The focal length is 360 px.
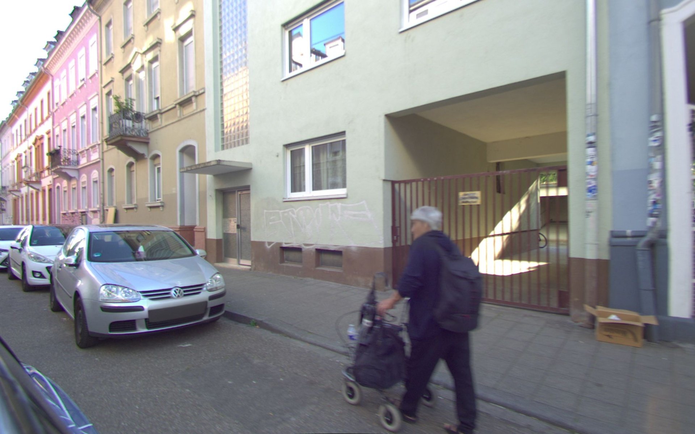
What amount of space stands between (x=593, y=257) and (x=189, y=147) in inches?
447

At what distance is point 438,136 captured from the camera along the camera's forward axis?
8030 mm

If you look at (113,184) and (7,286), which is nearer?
(7,286)

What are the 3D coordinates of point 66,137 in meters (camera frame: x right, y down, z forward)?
(-16.98, -4.67, 22.29)

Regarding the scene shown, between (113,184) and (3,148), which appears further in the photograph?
(3,148)

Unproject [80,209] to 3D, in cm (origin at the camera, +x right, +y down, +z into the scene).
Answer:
(-1470, -32, 2029)

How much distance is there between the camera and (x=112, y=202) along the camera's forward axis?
17.2m

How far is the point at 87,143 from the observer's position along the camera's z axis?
1944 cm

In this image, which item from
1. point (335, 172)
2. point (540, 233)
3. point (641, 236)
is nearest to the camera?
point (641, 236)

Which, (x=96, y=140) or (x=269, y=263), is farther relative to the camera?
(x=96, y=140)

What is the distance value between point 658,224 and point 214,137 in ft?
32.8

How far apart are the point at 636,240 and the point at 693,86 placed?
1.68m

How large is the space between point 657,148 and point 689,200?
2.04ft

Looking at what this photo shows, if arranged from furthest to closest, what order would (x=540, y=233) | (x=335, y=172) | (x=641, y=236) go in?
(x=540, y=233) → (x=335, y=172) → (x=641, y=236)

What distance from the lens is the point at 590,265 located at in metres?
4.44

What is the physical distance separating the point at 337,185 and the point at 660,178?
528cm

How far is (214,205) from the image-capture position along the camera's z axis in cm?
1051

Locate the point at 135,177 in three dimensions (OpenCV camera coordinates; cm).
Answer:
(-838, -153, 1463)

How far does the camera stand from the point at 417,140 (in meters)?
7.33

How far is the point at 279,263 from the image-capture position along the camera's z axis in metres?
8.58

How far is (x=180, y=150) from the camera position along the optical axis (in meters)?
12.0

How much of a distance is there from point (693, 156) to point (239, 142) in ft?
30.1

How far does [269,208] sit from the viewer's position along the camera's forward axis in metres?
8.76
